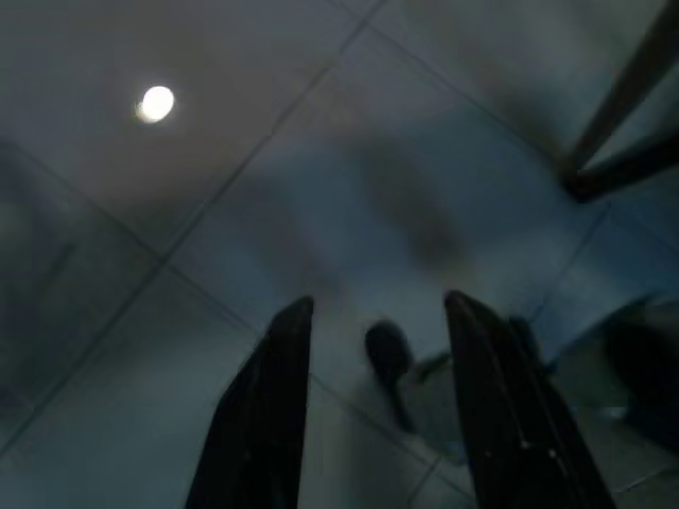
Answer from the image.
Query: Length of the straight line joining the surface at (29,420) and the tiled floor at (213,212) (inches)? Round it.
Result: 17 inches.
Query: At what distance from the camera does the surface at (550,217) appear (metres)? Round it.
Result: 0.82 metres.
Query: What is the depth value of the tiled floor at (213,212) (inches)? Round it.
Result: 29 inches.
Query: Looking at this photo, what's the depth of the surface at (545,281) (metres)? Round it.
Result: 0.78 metres.
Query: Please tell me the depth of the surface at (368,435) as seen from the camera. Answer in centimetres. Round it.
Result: 69 centimetres.
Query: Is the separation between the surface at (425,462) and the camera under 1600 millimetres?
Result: Yes.
